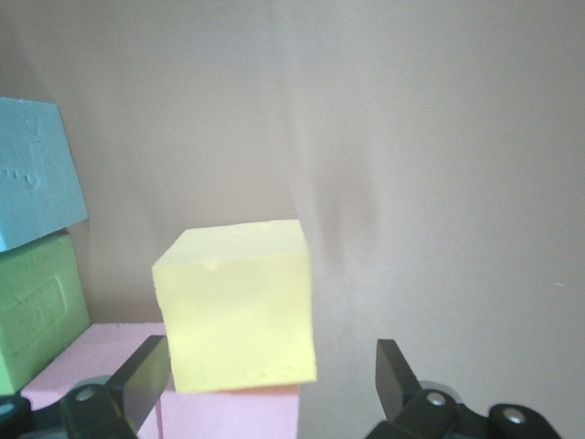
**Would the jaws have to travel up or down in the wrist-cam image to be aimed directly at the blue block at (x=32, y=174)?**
up

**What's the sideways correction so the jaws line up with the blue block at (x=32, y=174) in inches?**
left by 4.3 in

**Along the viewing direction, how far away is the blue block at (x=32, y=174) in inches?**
6.2 in

